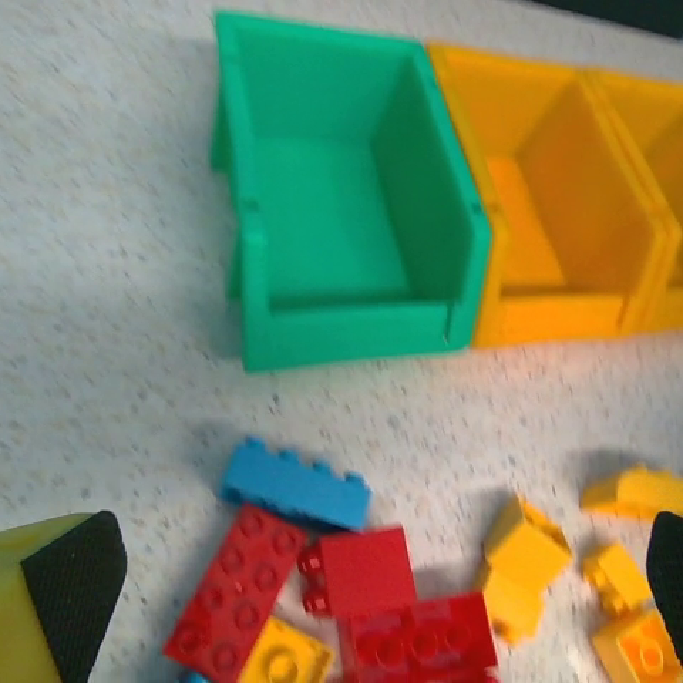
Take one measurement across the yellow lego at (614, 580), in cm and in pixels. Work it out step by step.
Real size ≈ 2.4 cm
Opposite edges: (598, 591), (637, 567)
Size in the image = √((637 − 598)² + (591 − 567)²) = 46 px
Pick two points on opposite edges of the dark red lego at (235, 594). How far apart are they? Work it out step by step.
Real size ≈ 3.1 cm
Opposite edges: (203, 577), (270, 613)
Size in the image = √((270 − 203)² + (613 − 577)²) = 76 px
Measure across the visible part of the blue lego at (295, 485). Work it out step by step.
Real size ≈ 6.3 cm
Opposite edges: (228, 465), (366, 508)
Size in the image = √((366 − 228)² + (508 − 465)²) = 145 px
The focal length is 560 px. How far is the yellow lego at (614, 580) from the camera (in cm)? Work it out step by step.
Distance from the camera = focal length × real size ÷ size in the image = 560 × 2.4 ÷ 46 = 29.2 cm
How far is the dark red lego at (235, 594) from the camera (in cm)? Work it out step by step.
Distance from the camera = focal length × real size ÷ size in the image = 560 × 3.1 ÷ 76 = 22.8 cm
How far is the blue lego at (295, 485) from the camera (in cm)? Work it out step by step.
Distance from the camera = focal length × real size ÷ size in the image = 560 × 6.3 ÷ 145 = 24.3 cm
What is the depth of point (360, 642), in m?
0.23
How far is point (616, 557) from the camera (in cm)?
29.0
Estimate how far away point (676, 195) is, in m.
0.43
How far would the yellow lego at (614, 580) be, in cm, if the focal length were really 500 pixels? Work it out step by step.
Distance from the camera = focal length × real size ÷ size in the image = 500 × 2.4 ÷ 46 = 26.1 cm
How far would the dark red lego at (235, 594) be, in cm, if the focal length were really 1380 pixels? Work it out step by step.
Distance from the camera = focal length × real size ÷ size in the image = 1380 × 3.1 ÷ 76 = 56.3 cm
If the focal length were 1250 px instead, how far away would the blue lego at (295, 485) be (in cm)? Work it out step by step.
Distance from the camera = focal length × real size ÷ size in the image = 1250 × 6.3 ÷ 145 = 54.3 cm
